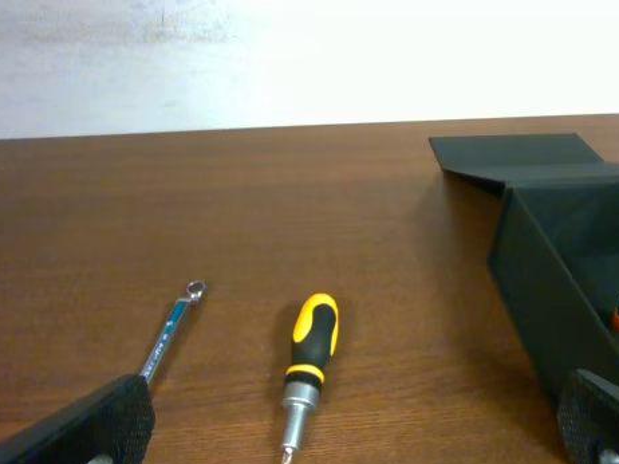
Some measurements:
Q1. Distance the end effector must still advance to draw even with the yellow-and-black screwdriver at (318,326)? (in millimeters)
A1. 165 mm

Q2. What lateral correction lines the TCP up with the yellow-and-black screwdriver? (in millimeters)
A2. Left 26 mm

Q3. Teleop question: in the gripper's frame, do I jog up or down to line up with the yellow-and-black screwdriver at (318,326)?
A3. Down

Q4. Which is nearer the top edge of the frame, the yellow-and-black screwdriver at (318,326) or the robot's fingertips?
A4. The yellow-and-black screwdriver at (318,326)

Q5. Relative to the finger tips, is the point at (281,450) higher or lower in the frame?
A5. Lower

